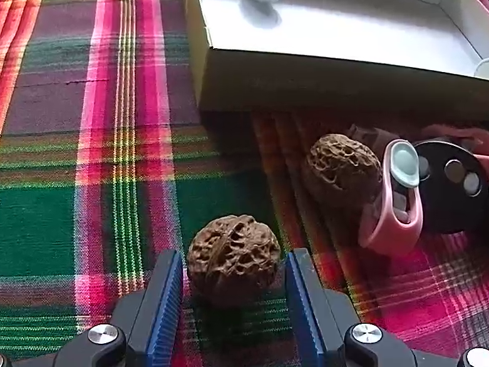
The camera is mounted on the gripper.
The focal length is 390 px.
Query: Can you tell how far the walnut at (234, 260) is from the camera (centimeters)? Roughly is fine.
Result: About 11 cm from the camera.
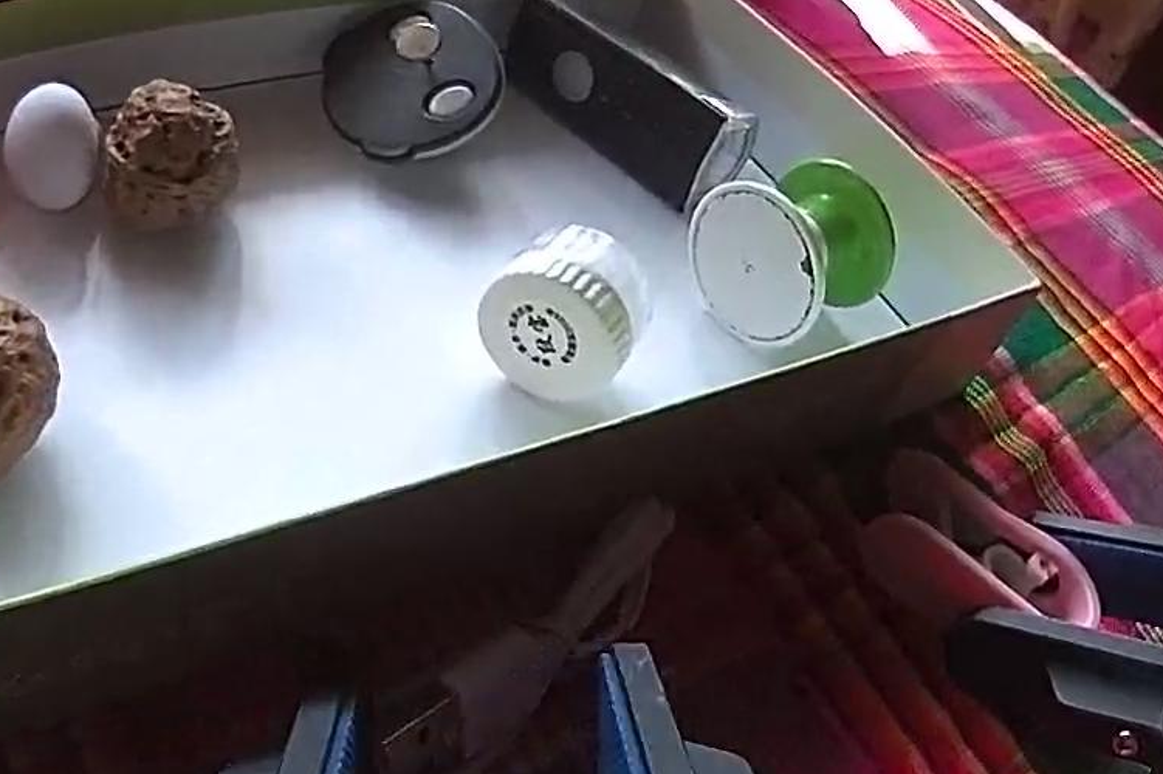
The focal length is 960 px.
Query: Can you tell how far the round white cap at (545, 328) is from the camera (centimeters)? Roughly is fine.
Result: About 16 cm from the camera.
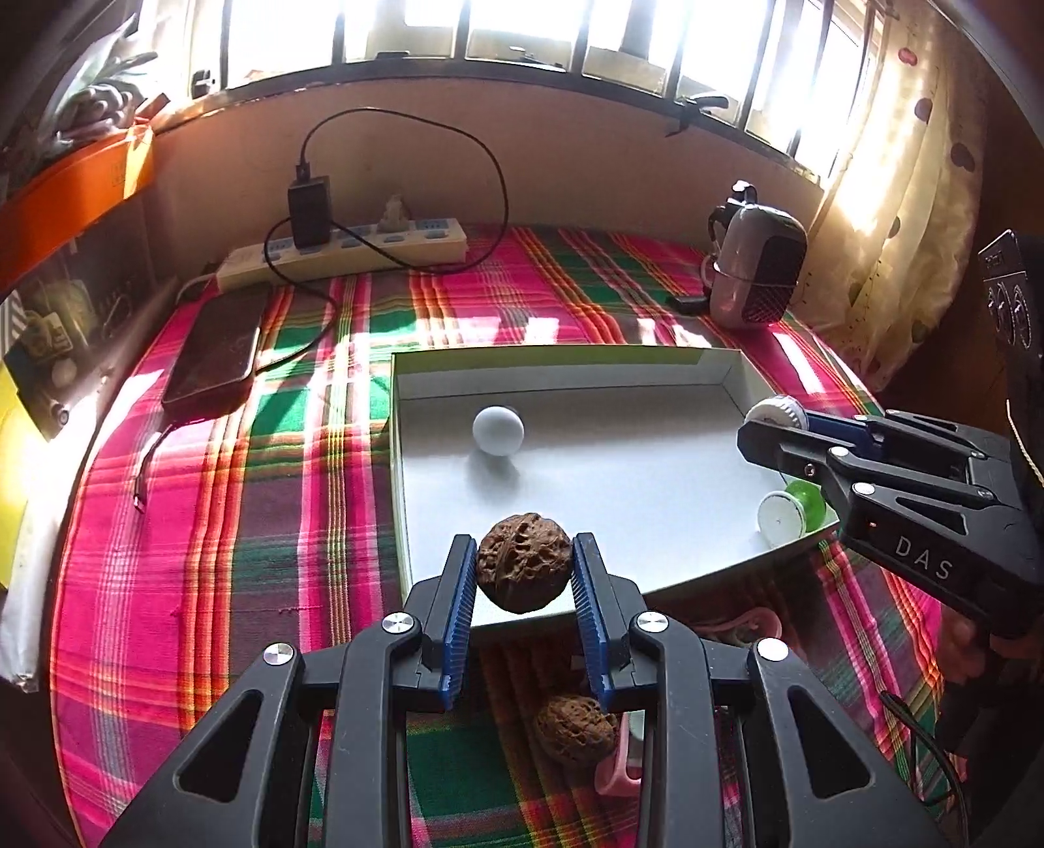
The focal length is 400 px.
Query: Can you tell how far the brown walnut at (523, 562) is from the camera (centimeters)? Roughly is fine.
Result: About 11 cm from the camera.
